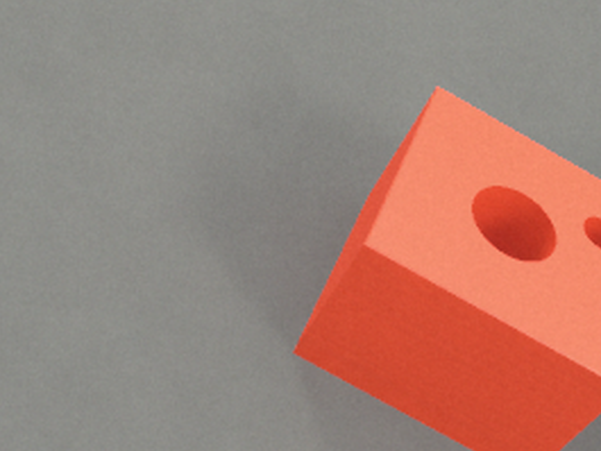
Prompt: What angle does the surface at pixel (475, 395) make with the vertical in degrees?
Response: 0

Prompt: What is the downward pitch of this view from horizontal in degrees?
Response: 45

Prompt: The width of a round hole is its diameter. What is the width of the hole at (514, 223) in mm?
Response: 24

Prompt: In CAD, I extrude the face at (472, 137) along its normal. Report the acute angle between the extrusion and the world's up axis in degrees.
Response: 0

